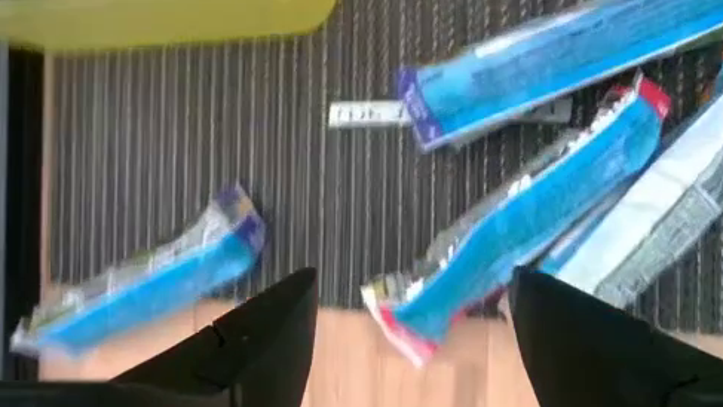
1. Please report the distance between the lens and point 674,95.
17.9 centimetres
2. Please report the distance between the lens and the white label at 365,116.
21.1 centimetres
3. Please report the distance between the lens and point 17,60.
26.8 centimetres
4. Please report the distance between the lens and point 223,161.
22.8 centimetres
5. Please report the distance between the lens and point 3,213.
25.0 centimetres
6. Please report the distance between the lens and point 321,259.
21.2 centimetres
